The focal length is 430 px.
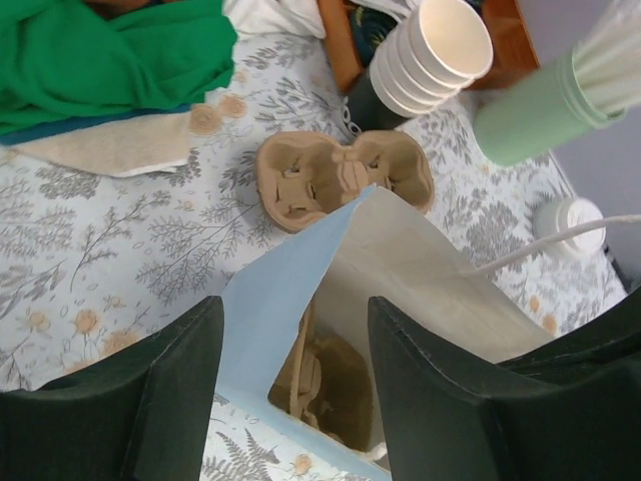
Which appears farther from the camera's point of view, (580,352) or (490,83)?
(490,83)

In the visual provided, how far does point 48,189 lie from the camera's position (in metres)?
0.39

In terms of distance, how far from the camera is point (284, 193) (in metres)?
0.48

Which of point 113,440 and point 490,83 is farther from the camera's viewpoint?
point 490,83

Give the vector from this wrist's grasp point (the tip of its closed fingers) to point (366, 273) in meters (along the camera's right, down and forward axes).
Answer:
(0.038, 0.001, 0.141)

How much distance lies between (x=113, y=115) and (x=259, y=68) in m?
0.20

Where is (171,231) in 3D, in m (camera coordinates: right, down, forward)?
(-0.150, -0.009, 0.426)

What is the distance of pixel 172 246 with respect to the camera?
423 millimetres

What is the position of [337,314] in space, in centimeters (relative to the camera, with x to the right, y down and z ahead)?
(1.4, 6.7, 39.2)

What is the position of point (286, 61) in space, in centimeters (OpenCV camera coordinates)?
(-4.2, -22.2, 53.3)

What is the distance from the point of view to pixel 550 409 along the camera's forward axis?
1.79 inches

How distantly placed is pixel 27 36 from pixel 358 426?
44.4 centimetres

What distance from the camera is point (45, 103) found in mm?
333

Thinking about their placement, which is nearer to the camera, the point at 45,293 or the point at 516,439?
the point at 516,439

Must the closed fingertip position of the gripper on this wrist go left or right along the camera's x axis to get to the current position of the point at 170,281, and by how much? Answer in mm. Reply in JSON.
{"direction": "left", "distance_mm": 139}

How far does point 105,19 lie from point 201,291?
0.26 meters

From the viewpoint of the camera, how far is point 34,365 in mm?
351

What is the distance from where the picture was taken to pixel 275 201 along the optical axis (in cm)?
46.8

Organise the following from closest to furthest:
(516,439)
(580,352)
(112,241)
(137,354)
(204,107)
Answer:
(516,439)
(137,354)
(580,352)
(112,241)
(204,107)

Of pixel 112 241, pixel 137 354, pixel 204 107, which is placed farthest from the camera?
pixel 204 107

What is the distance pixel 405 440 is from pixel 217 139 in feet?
1.39

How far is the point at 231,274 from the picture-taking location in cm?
44.3

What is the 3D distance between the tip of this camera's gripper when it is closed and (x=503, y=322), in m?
0.16

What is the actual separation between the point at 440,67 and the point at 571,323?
0.46 meters

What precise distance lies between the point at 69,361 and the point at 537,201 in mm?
657

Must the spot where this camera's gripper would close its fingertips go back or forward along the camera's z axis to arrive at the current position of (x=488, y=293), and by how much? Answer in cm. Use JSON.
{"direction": "forward", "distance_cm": 9.6}

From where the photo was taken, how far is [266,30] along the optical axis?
0.52 metres
